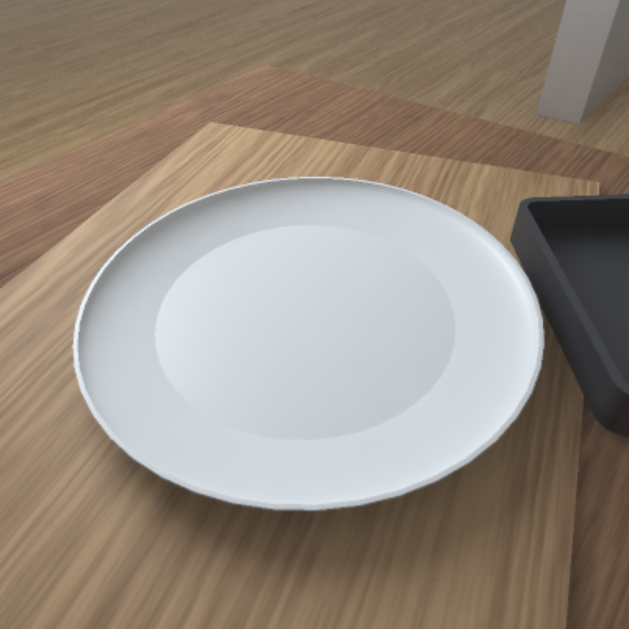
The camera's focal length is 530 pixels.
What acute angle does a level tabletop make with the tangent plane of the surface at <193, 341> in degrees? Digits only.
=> 0
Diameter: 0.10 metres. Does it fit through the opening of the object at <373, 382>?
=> Yep.
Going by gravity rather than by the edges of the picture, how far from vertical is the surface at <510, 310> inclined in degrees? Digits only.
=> 68
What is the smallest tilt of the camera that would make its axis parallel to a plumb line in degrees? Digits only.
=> 45
